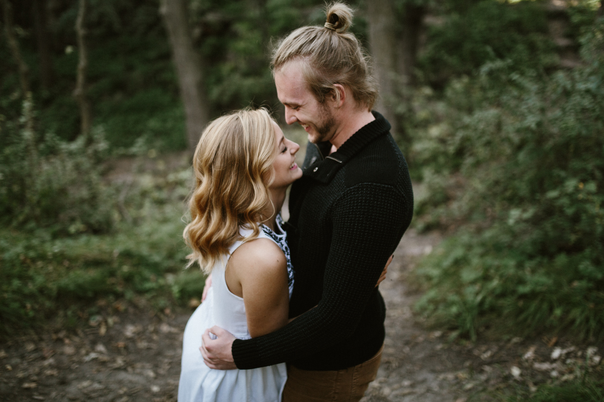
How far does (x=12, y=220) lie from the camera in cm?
457

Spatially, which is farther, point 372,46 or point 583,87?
point 372,46

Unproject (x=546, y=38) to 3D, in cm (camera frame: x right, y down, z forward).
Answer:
(578, -385, 906)

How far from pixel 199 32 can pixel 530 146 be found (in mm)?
12793

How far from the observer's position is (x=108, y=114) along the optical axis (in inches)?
502

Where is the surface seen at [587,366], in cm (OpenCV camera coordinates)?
(212, 124, 286)

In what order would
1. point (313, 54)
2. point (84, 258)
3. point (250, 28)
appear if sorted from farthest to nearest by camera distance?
point (250, 28) → point (84, 258) → point (313, 54)

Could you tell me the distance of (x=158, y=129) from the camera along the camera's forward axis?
12172mm

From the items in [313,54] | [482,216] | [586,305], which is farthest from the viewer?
[482,216]

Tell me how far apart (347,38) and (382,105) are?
20.5 ft

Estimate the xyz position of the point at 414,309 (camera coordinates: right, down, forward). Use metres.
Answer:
(1.26, 1.22, 4.30)

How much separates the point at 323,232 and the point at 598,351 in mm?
2796

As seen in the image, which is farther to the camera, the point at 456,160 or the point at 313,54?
the point at 456,160

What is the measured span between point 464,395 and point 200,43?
46.4 ft

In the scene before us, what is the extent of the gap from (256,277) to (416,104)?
7.34 metres

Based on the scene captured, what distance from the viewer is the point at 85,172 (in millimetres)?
5582

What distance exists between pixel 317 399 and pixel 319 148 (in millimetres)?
1298

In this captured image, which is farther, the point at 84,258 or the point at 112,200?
the point at 112,200

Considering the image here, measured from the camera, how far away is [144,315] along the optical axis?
402 cm

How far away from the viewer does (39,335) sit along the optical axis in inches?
136

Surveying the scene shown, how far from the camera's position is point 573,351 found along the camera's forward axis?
10.2ft

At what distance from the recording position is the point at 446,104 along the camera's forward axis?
7.40m

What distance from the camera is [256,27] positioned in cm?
1315
